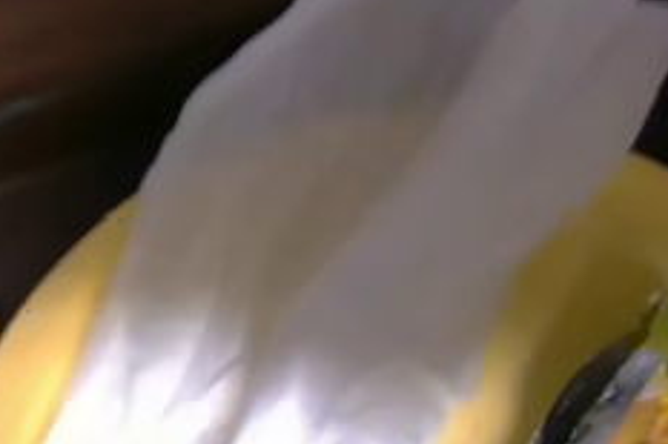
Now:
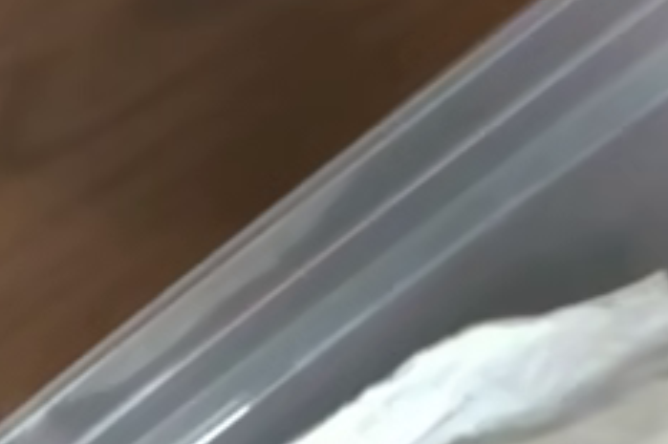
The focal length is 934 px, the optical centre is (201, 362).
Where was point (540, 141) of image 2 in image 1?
out of view
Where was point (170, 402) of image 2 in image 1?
out of view
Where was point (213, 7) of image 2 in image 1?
out of view
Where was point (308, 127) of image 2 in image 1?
out of view
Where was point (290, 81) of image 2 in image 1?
out of view
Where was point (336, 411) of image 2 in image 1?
out of view
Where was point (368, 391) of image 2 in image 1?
out of view
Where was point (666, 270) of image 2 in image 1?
out of view
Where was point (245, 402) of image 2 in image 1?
out of view
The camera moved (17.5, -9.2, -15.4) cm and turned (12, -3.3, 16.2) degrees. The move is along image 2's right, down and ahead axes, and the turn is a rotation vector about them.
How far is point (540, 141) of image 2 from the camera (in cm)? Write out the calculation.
Same point in image 1: out of view, so can't triangulate
Depth by eye ≈ 31.5 cm
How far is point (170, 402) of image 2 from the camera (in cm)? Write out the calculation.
Same point in image 1: out of view, so can't triangulate
Depth by eye ≈ 28.3 cm
